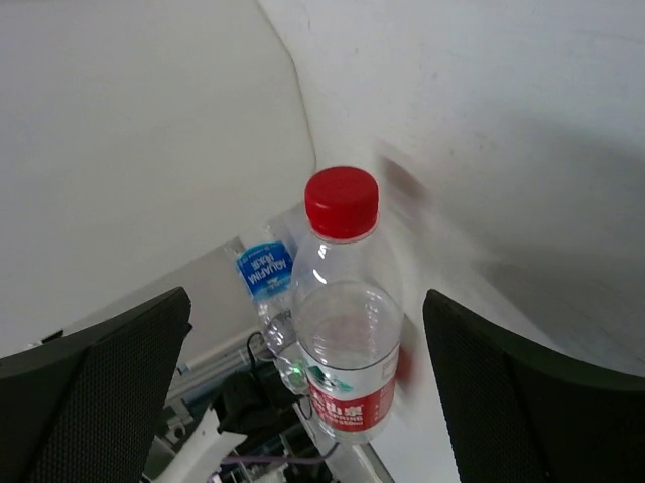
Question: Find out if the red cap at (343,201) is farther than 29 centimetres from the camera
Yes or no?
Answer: No

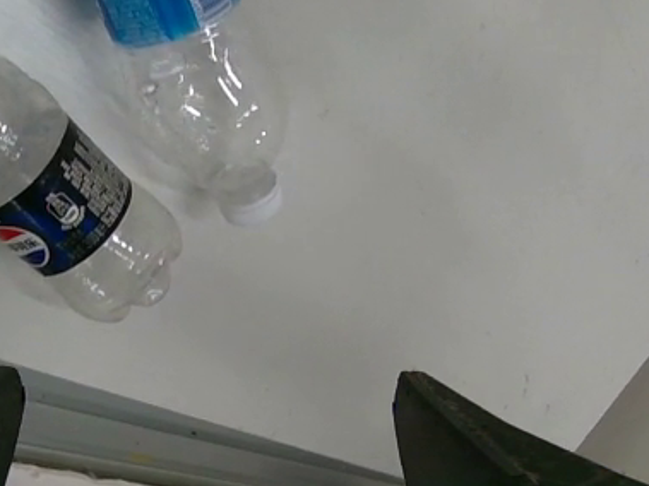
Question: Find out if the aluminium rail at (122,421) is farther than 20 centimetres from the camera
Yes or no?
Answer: Yes

